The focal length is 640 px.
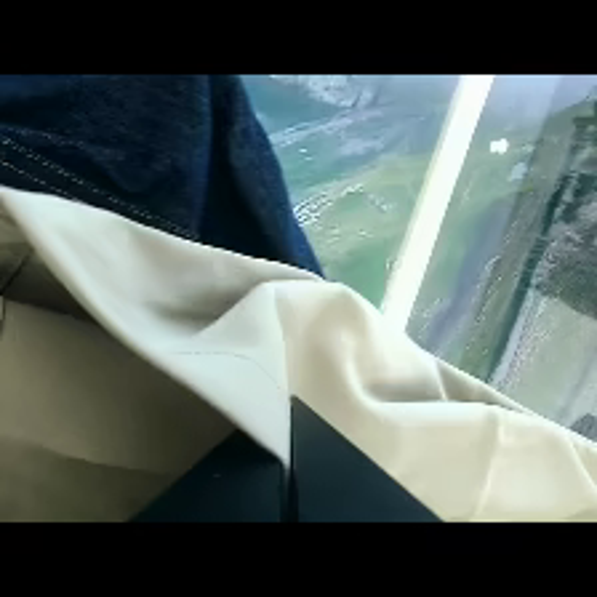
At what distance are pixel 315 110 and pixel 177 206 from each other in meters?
0.086

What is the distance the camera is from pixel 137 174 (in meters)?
0.242

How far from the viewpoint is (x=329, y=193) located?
0.302 metres

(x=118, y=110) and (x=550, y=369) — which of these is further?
(x=550, y=369)

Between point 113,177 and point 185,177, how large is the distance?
0.028 meters

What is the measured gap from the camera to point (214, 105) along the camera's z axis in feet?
0.833

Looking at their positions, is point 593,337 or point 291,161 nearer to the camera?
point 291,161

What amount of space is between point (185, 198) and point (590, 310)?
11.64 inches

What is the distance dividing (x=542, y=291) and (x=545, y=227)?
3.9 cm

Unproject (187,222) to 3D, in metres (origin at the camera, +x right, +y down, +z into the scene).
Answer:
(-0.036, -0.034, 0.255)

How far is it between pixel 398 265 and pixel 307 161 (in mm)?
77

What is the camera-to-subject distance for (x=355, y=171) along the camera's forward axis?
0.310m

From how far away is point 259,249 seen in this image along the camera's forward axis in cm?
27.3

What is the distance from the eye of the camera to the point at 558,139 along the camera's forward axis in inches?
15.07

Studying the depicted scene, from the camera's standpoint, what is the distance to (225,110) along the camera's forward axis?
25.6 cm

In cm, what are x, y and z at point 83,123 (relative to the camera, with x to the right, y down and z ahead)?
(-7.0, -6.7, 23.0)

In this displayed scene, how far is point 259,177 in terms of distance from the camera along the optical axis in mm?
267

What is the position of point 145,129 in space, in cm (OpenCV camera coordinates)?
(-5.0, -6.8, 24.1)

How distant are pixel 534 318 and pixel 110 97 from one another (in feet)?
0.927

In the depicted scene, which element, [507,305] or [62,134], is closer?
[62,134]

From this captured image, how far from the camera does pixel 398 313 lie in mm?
336
